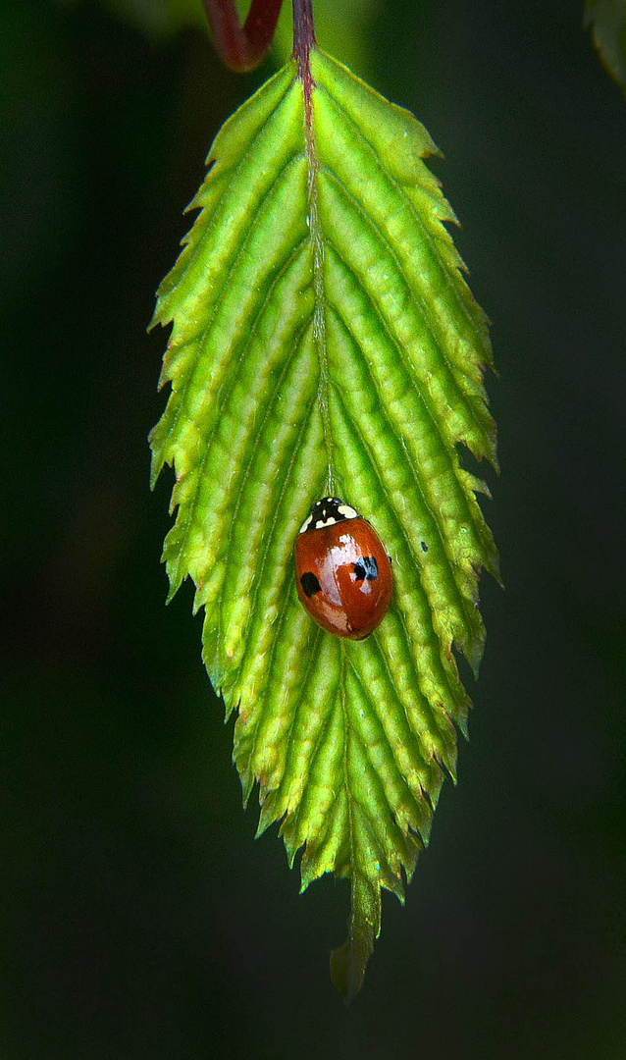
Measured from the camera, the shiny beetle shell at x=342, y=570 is 4.6 cm away.
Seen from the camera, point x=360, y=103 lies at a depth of 4.5 cm.
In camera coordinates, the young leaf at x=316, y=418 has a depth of 4.7 cm.
